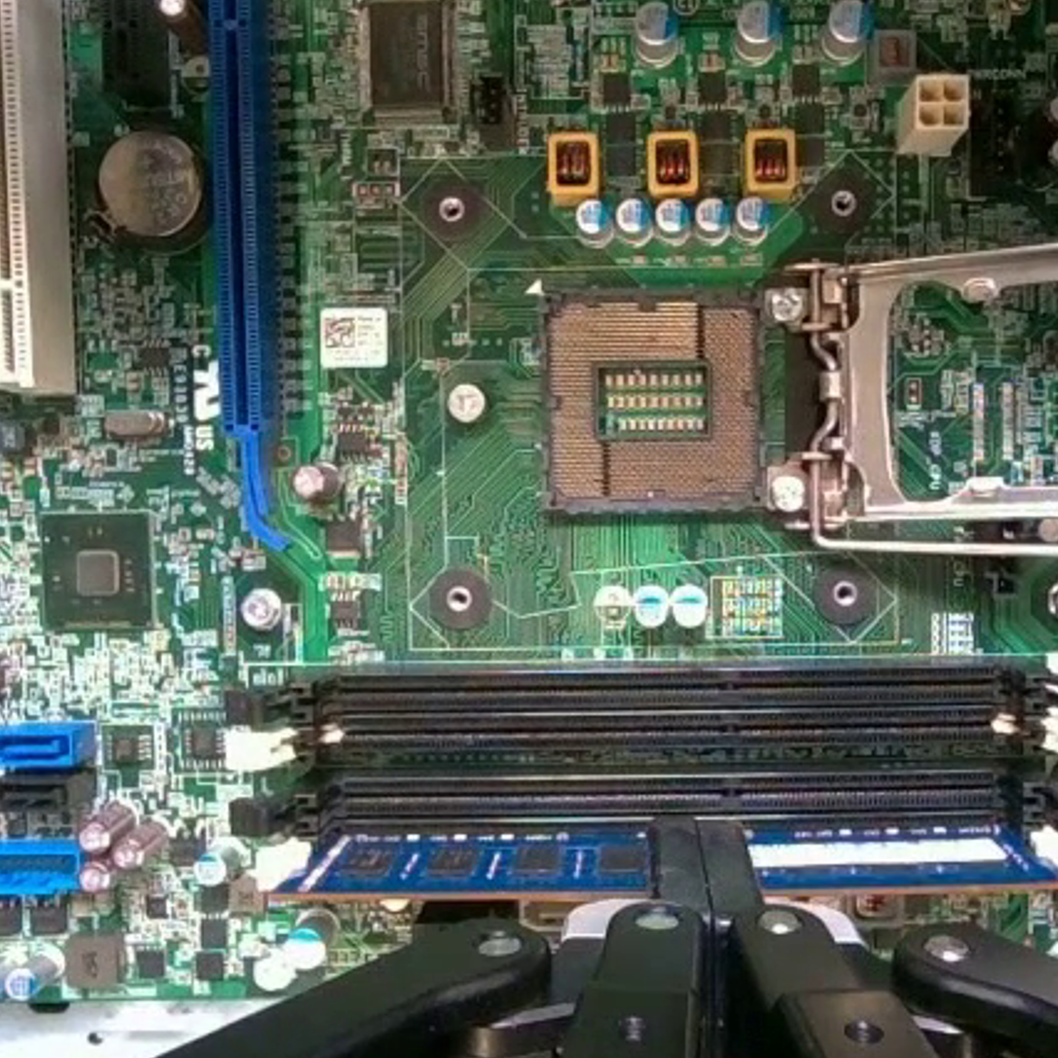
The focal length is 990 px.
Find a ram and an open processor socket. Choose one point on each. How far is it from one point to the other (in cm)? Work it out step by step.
Ram: at (500, 858), depth: about 18.1 cm
Open processor socket: at (651, 401), depth: about 18.9 cm
Difference across the image: about 9.0 cm
Depth difference = 18.9 - 18.1 = 0.8 cm
Straight-line distance = sqrt(difference across the image^2 + depth difference^2) = sqrt(9.0^2 + 0.8^2) = 9.0 cm
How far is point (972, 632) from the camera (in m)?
0.191
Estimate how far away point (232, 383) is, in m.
0.182
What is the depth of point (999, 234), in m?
0.187
